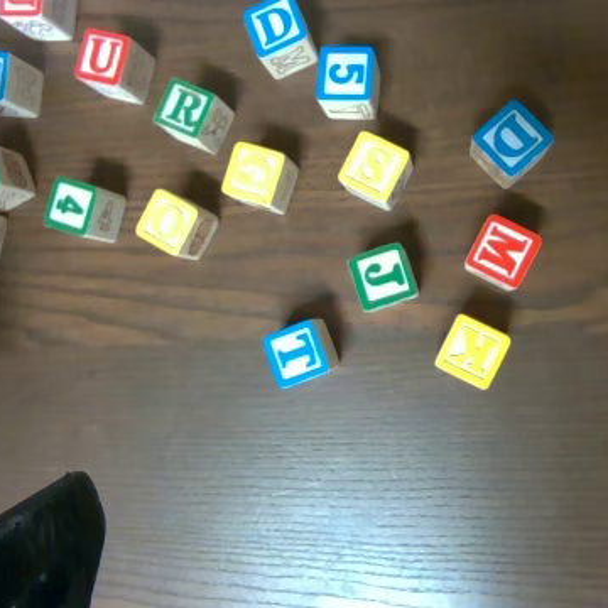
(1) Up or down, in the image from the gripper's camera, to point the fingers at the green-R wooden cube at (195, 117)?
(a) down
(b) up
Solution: b
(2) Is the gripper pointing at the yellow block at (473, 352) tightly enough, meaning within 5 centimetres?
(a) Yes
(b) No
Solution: b
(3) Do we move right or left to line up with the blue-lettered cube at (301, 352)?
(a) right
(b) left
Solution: b
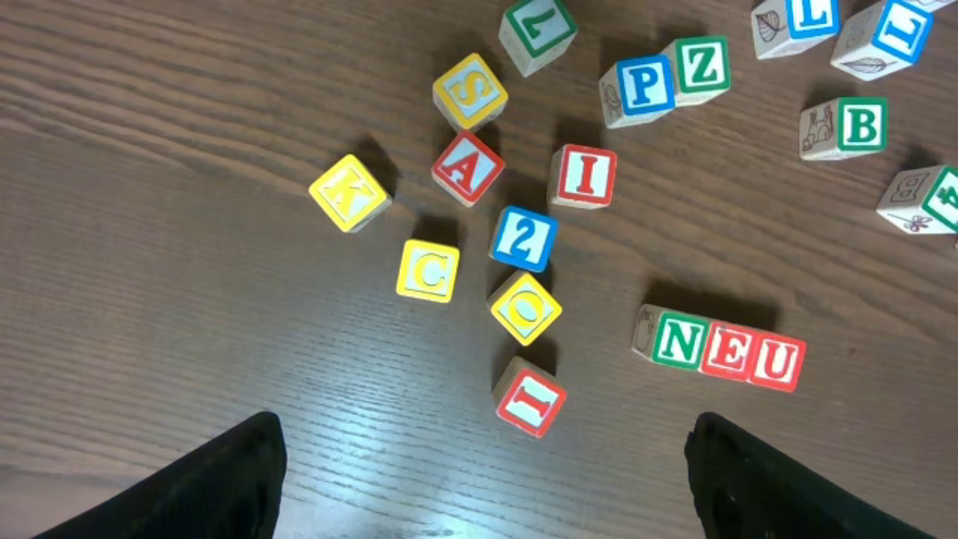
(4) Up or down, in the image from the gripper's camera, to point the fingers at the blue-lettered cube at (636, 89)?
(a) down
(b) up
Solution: b
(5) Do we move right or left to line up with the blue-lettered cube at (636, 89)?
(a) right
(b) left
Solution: a
